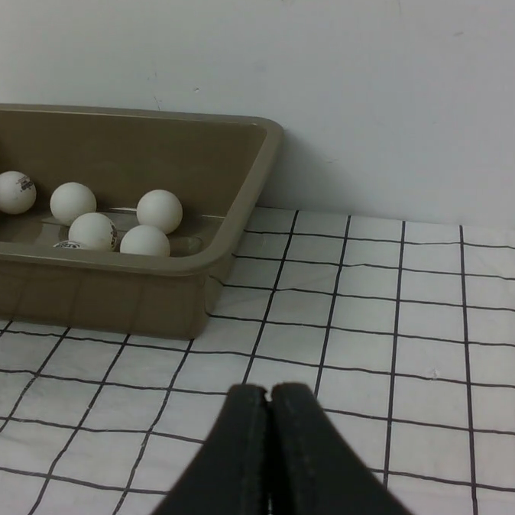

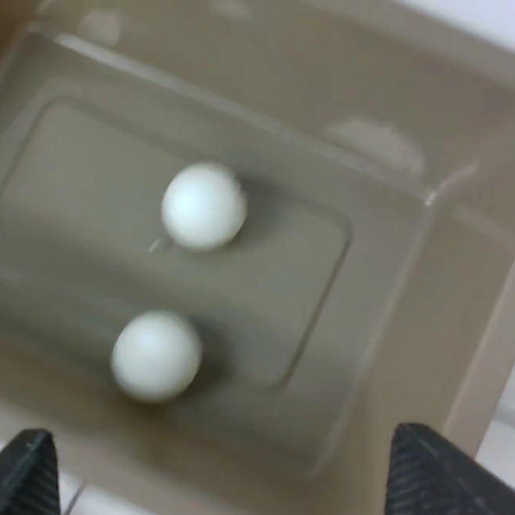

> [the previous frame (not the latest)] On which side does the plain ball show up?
left
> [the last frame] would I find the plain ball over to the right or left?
left
